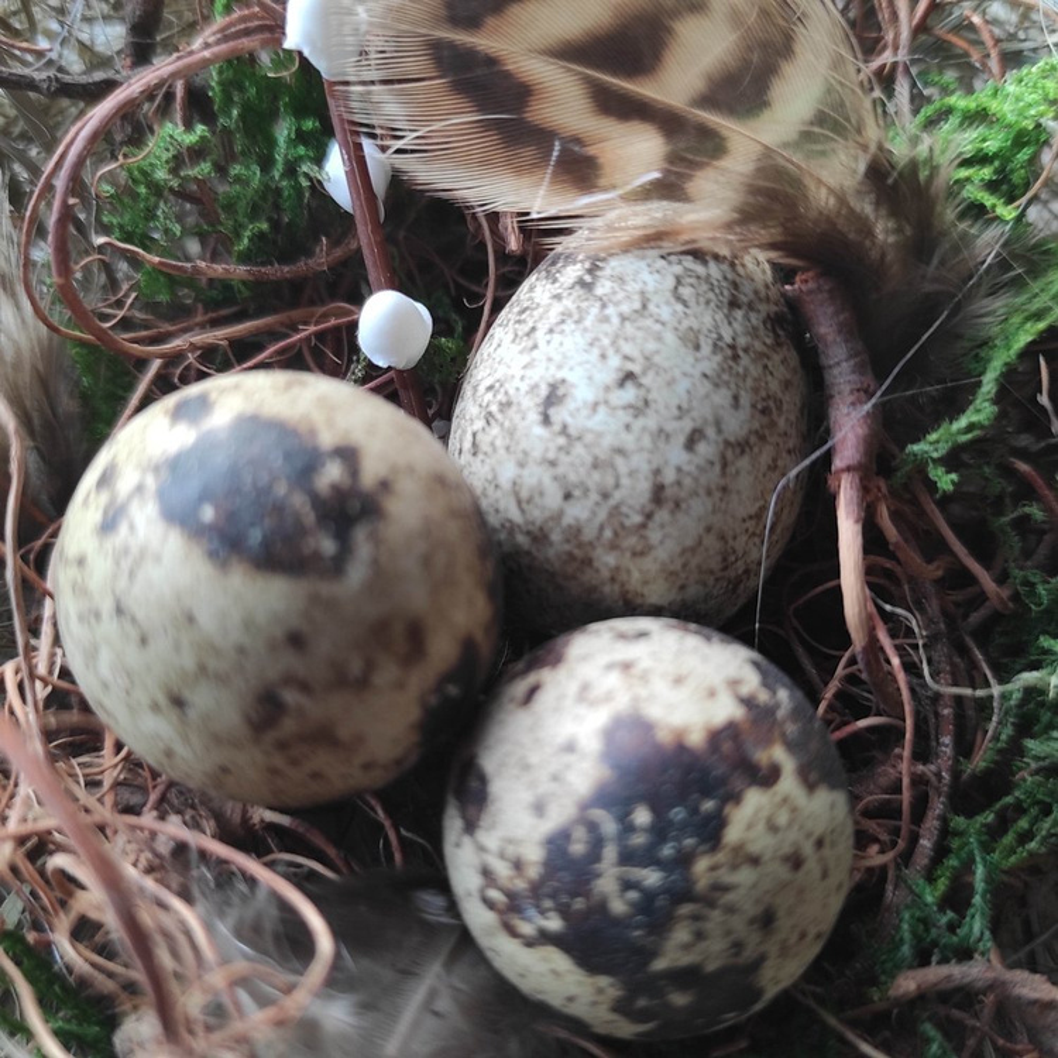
1. Measure the dried plant stem seen at (847, 453) for me, longest side. Roughly is fine.
Maybe 3 centimeters.
2. distance from camera to the dried plant stem seen at (847, 453)? Roughly is fine.
Around 10 centimeters.
3. Give the 3D distance separating the dried plant stem seen at (847, 453) and the white bead on stem seen at (394, 330). Roughly is fine.
Looks like 3 centimeters.
4. Need to know the nearer one: the white bead on stem seen at (394, 330) or the pale speckled egg seen at (275, 587).
The pale speckled egg is nearer.
